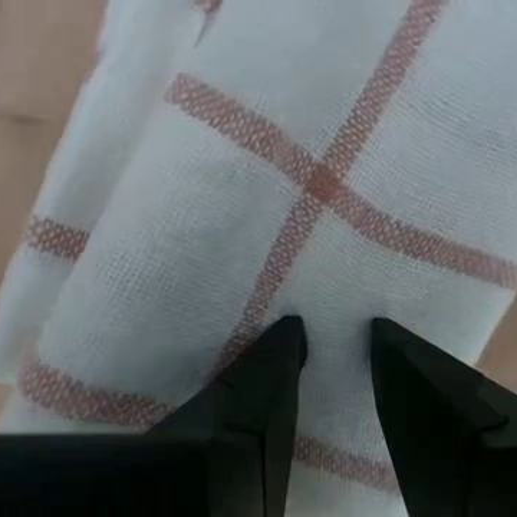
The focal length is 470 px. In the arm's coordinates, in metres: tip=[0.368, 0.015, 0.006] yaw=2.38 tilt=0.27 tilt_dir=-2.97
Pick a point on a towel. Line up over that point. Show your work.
Towel: at (325, 157)
Spot straight below the gripper: (338, 344)
Gap right in the image ≈ -0.003 m
Gap up in the image ≈ 0.043 m
Image right, in the arm's axes = (cos(yaw), sin(yaw)) = (cos(2.38), sin(2.38)) = (-0.724, 0.690)
Image up, in the arm's axes = (-sin(yaw), cos(yaw)) = (-0.690, -0.724)
Move = gap right × image right + gap up × image up = -0.003 × (-0.724, 0.690) + 0.043 × (-0.690, -0.724) = (-0.027, -0.033) m
Target = tip + move = (0.368, 0.015) + (-0.027, -0.033) = (0.341, -0.018) m
Distance to move = √((-0.027)² + (-0.033)²) = 0.043 m
Already lined up (within 0.02 m)? 0.043 ≥ 0.02, so no
